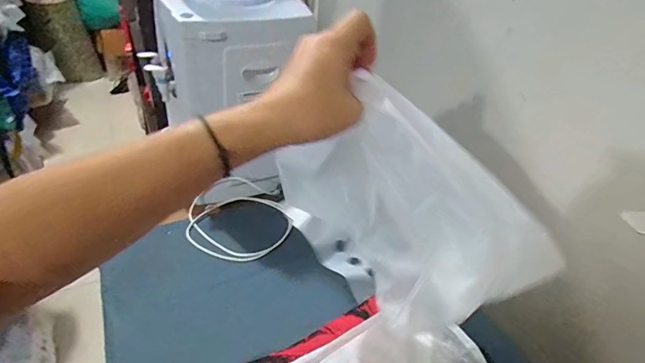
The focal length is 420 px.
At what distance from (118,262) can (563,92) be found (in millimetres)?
789

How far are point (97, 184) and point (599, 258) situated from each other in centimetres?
56.9

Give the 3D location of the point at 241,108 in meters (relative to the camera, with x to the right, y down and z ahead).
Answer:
(-0.054, -0.049, 0.281)

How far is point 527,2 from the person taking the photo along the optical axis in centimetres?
56.1

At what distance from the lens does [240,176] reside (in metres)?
0.971

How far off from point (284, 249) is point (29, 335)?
0.945 metres

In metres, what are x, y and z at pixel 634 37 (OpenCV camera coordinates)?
(0.338, -0.156, 0.450)

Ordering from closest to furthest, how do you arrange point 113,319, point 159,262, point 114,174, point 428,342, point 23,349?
point 114,174 < point 428,342 < point 113,319 < point 159,262 < point 23,349

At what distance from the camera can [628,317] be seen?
1.697ft

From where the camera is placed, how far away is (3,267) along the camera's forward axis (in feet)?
0.814

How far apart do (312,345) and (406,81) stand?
52.6cm

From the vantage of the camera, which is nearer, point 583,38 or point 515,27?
point 583,38

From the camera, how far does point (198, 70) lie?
82.7cm

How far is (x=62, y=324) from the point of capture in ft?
4.975

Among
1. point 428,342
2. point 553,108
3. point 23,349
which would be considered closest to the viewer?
point 428,342

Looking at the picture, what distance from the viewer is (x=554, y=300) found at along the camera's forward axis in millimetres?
596

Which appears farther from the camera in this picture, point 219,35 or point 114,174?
point 219,35

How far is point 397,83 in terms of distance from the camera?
838mm

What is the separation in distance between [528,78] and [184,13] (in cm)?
58.5

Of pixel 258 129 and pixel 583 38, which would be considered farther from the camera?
pixel 583 38

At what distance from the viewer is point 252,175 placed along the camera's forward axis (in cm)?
99.5

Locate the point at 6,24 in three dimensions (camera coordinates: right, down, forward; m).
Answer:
(-1.559, -0.773, 2.050)

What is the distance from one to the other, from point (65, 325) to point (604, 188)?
1716mm
